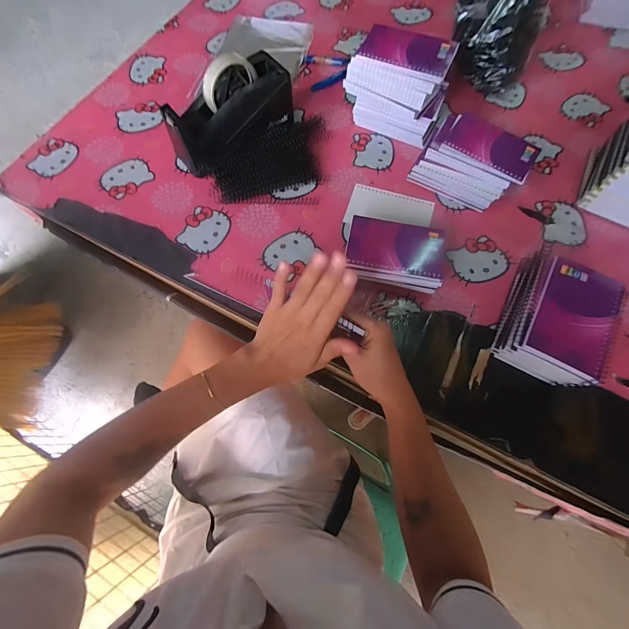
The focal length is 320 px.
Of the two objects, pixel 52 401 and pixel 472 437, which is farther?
pixel 52 401

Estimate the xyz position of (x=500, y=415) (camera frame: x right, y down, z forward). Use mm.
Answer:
(235, 127, 402)

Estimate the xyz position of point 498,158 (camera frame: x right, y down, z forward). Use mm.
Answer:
(274, -232, 475)

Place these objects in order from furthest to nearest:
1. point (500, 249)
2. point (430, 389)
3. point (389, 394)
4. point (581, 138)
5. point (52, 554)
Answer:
point (581, 138) → point (500, 249) → point (430, 389) → point (389, 394) → point (52, 554)

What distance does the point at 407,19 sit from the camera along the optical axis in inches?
27.29

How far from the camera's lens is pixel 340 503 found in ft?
1.513

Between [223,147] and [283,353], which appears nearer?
[283,353]

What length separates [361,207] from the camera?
516mm

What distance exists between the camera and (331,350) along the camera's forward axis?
1.163ft

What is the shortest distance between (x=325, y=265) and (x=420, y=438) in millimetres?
220

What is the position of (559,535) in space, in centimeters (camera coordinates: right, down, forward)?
(83.7, 75.4, 109.2)

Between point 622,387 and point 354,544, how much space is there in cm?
40.3

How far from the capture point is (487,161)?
47.6 centimetres

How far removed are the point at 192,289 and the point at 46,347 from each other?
1.105m

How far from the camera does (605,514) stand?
380mm

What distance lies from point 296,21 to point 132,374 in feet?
4.445

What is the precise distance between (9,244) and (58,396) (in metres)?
0.859

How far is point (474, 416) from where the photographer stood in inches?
15.98

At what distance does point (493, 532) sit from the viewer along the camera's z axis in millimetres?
1147

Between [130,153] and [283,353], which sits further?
[130,153]

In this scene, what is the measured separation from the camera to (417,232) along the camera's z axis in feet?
1.484

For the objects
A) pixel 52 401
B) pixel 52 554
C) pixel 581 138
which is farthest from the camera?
pixel 52 401
